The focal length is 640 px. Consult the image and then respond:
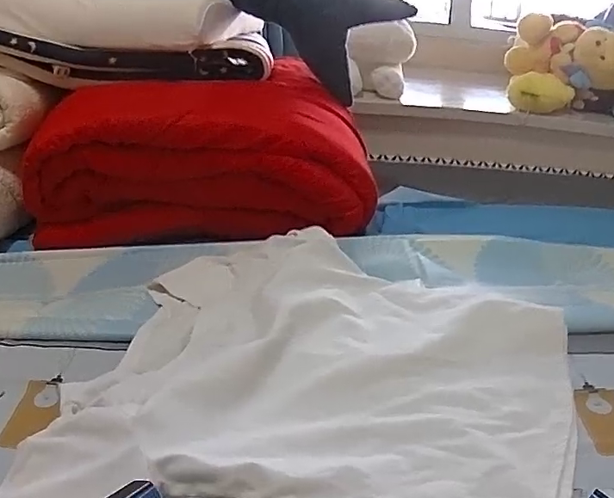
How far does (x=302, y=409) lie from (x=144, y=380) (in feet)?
0.646

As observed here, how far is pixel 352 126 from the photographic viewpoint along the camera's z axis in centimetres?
119.3

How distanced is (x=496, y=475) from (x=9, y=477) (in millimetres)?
485

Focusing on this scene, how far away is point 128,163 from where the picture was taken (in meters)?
1.030

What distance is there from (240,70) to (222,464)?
0.747 meters

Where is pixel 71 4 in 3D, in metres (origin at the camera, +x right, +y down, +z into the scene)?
(-0.435, -0.458, 1.082)

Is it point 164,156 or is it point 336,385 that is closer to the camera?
point 336,385

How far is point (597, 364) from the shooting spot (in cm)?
77.3

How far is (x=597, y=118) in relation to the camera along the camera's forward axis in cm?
158.6

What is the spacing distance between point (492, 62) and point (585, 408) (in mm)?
1754

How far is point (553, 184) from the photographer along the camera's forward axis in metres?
1.489

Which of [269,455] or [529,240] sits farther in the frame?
[529,240]

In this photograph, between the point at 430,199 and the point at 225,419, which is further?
the point at 430,199

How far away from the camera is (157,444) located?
610 mm

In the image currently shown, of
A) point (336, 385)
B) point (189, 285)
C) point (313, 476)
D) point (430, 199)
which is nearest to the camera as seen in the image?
point (313, 476)

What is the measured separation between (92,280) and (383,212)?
1.802 feet

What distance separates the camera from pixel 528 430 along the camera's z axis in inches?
25.28

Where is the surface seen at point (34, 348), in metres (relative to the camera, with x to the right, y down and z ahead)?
(-0.363, 0.120, 0.800)

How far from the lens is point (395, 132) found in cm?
161.3

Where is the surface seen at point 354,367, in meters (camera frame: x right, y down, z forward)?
(0.054, 0.136, 0.735)

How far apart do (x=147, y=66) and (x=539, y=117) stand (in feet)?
3.218

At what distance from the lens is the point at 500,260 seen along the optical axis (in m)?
1.028

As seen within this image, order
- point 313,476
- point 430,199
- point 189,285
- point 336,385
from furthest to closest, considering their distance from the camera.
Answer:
point 430,199, point 189,285, point 336,385, point 313,476
